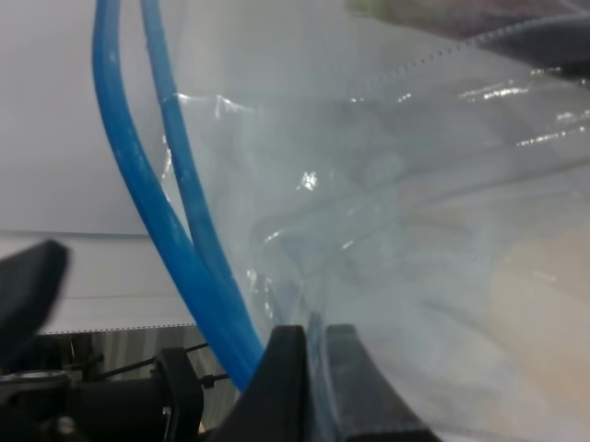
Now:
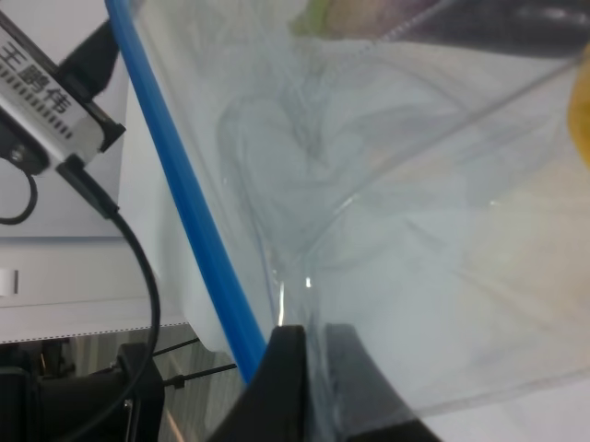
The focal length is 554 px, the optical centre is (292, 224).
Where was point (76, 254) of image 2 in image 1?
[109, 250]
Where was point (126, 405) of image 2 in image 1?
[164, 413]
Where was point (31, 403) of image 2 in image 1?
[70, 408]
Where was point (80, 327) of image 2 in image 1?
[110, 322]
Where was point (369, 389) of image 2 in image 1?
on the gripper
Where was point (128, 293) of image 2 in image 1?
[158, 290]
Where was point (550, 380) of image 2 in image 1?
out of view
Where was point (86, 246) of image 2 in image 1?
[118, 242]
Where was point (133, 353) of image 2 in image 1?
[171, 358]
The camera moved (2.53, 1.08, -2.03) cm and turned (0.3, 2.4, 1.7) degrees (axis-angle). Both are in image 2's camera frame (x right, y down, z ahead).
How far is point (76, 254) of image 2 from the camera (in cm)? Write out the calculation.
Same point in image 1: (109, 250)
Lens distortion: small
Without the rotation = (109, 250) rotated by (-0.3, -2.4, -1.7) degrees = (84, 259)
Parallax in x = 84 - 76 = 8 px, too small to triangulate
Depth ≈ 142.5 cm
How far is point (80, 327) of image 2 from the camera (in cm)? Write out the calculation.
Same point in image 1: (110, 322)
Lens distortion: small
Without the rotation = (110, 322) rotated by (-0.3, -2.4, -1.7) degrees = (87, 332)
Parallax in x = 87 - 80 = 7 px, too small to triangulate
Depth ≈ 156.5 cm
